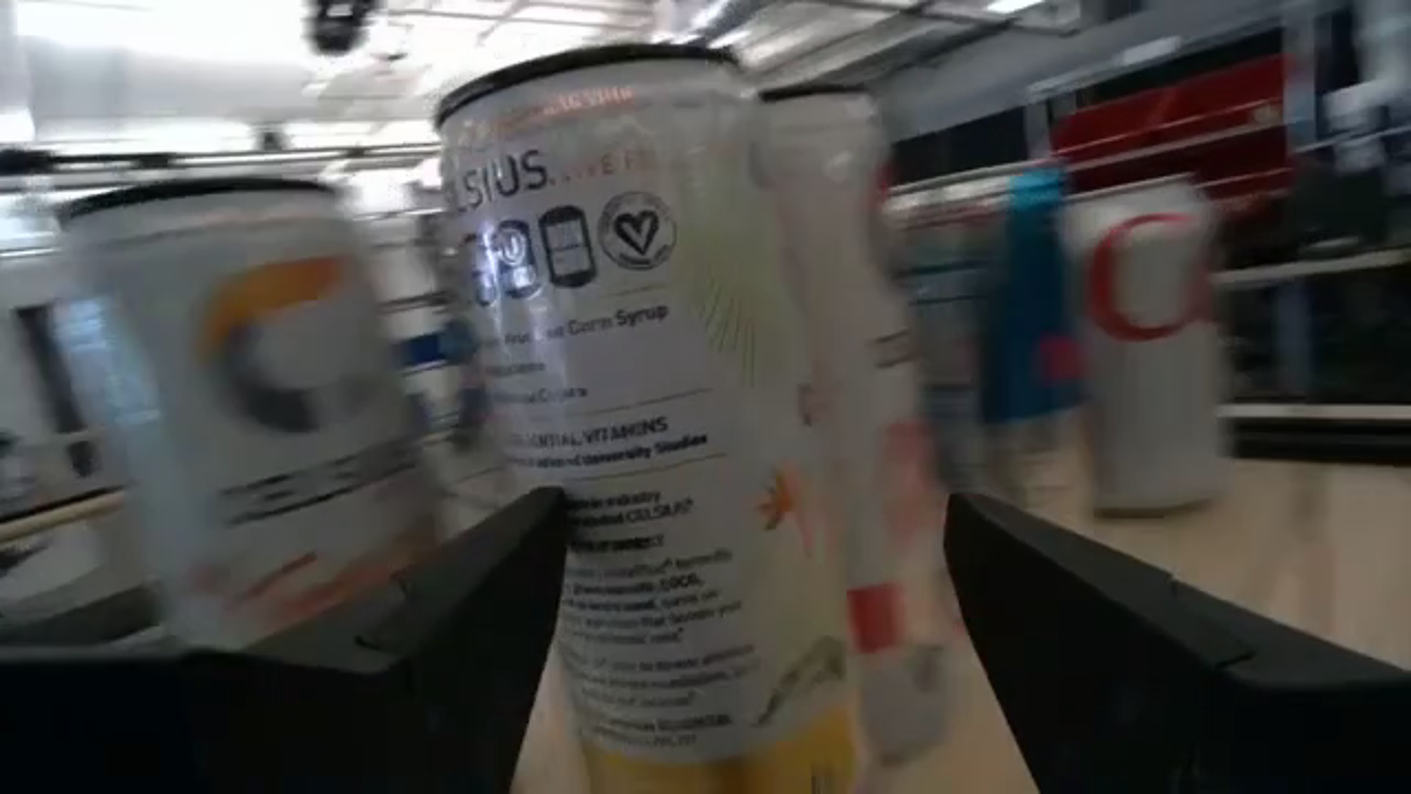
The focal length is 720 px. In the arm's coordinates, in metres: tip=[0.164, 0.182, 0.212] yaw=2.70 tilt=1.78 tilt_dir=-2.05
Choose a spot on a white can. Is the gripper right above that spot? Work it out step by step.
White can: pixel (662, 420)
Spot straight below the gripper: (776, 528)
Gap right in the picture ≈ -0.014 m
Gap up in the picture ≈ -0.006 m (measured parallel to the ground, though from here the point appears above the landing spot)
Picture right, in the arm's axes = (cos(yaw), sin(yaw)) = (cos(2.70), sin(2.70)) = (-0.904, 0.427)
Picture up, in the arm's axes = (-sin(yaw), cos(yaw)) = (-0.427, -0.904)
Move = gap right · picture right + gap up · picture up = -0.014 · (-0.904, 0.427) + (-0.006) · (-0.427, -0.904) = (0.015, -0.001) m
Target = tip + move = (0.164, 0.182) + (0.015, -0.001) = (0.179, 0.181) m
Distance to move = √(0.015² + (-0.001)²) = 0.015 m
Lined up (within 0.02 m)? 0.015 < 0.02, so yes
